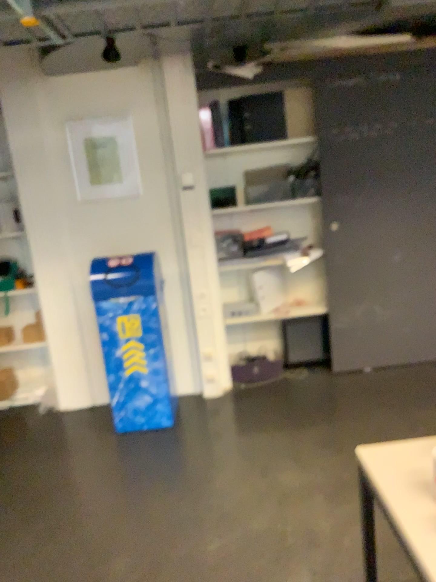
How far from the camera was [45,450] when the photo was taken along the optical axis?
2945 millimetres

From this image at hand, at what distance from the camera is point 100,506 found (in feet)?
7.73

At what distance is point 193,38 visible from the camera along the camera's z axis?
2352 mm

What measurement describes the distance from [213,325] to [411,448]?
2.17 meters

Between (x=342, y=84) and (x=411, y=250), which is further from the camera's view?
(x=411, y=250)

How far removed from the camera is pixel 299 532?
80.4 inches

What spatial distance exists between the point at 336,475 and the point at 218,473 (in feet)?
1.93

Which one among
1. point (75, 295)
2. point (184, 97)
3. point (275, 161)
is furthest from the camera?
point (275, 161)

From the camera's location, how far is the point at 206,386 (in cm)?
347

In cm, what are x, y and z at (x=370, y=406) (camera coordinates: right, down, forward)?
(93, 72, 304)

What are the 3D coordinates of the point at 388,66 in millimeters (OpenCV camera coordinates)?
(1079, -1420, 3146)

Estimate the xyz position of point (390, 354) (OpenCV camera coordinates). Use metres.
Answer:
(1.24, 0.47, 3.56)

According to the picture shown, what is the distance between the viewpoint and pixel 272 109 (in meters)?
3.30

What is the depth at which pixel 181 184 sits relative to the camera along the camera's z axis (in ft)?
10.3

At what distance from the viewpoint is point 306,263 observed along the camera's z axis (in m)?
3.61

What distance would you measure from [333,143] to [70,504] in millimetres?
2627

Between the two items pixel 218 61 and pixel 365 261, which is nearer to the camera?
pixel 218 61

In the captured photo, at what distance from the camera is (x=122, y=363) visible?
9.63ft

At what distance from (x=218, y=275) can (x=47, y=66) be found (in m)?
1.69

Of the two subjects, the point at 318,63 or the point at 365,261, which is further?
the point at 365,261

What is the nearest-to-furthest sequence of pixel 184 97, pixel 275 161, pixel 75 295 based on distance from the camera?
pixel 184 97
pixel 75 295
pixel 275 161

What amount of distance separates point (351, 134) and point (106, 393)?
95.1 inches

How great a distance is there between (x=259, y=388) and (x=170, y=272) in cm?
103
